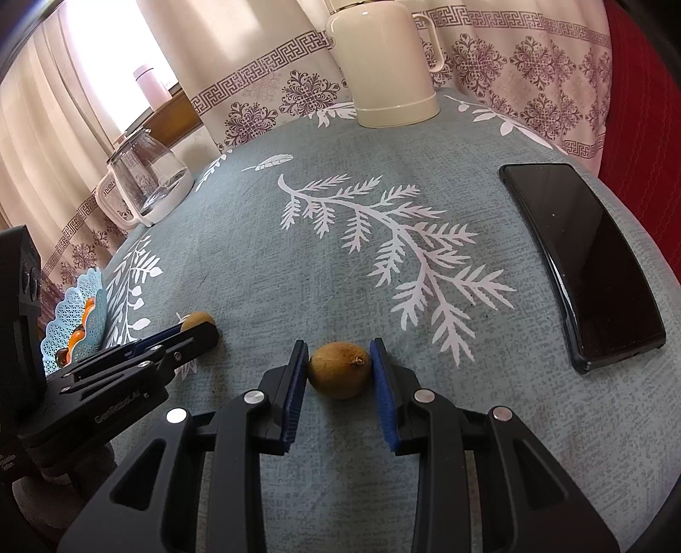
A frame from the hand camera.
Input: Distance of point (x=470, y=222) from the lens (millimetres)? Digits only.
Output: 155
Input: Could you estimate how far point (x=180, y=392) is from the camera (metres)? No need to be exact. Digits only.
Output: 0.15
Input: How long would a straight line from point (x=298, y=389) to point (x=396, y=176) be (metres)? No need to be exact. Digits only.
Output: 0.19
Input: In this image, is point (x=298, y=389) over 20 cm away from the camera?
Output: no
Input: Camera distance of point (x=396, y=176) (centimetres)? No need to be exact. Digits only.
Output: 21
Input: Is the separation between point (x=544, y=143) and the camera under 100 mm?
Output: no
